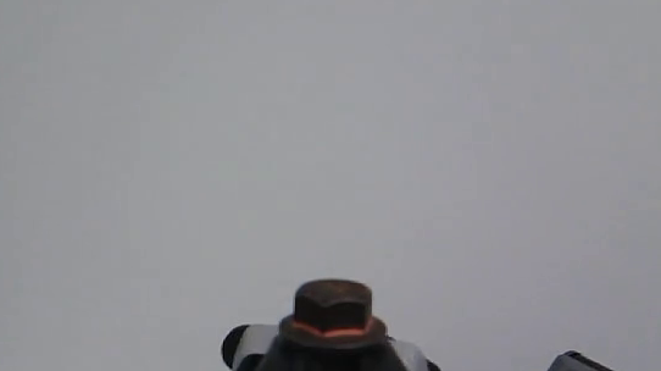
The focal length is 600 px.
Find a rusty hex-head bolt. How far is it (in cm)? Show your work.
Location: (333, 306)
Opposite edges: (294, 307), (371, 307)
Apparent size = 371 − 294 = 77 px
Physical size ≈ 1.4 cm
Depth = focal length × physical size ÷ apparent size = 600 × 1.4 ÷ 77 = 10.9 cm
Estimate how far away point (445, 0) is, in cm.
51.2
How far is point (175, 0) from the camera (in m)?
0.537
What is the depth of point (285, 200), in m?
0.567
